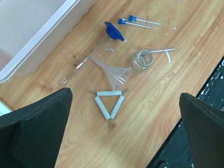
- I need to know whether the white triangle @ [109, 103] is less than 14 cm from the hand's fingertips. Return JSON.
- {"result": false}
